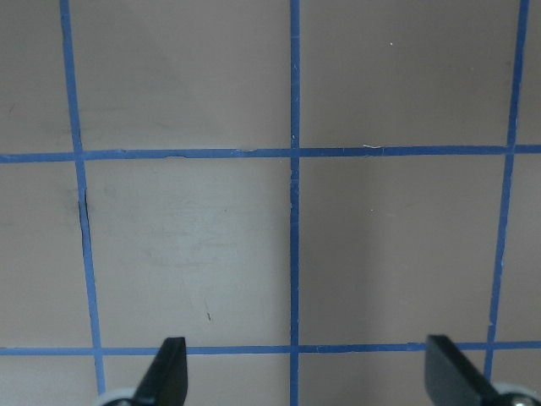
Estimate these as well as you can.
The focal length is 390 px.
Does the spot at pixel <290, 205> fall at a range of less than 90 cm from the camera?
Yes

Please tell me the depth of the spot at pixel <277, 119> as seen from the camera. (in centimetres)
About 43.2 cm.

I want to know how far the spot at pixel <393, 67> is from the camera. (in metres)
0.423 m.

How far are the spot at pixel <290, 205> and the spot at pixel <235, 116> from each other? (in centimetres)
Close to 11.7 cm.

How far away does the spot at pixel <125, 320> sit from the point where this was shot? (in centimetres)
Maybe 47.3 cm.

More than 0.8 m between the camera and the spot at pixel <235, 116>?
No

